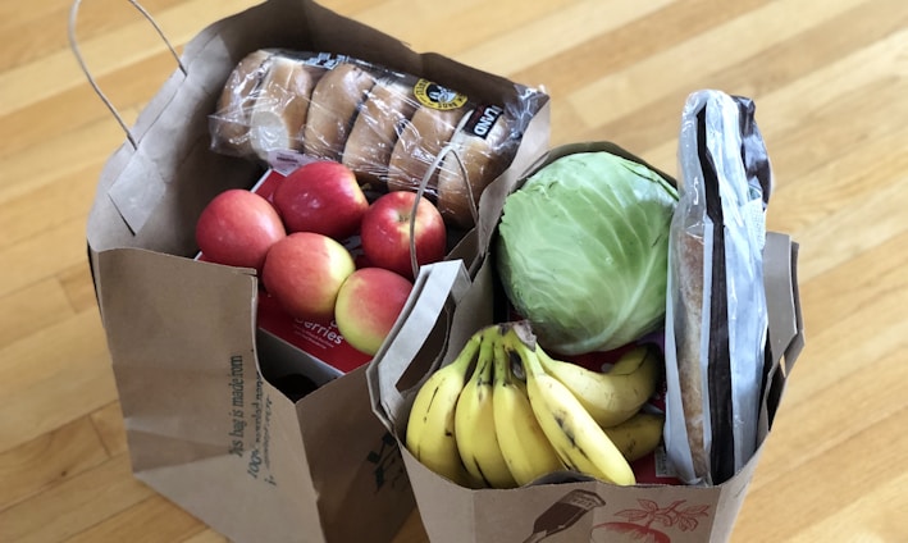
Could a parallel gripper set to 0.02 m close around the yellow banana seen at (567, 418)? No
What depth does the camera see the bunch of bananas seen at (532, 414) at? Around 1.120 m
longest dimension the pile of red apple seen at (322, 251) Around 0.214 m
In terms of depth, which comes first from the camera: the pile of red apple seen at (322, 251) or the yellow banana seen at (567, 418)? The yellow banana
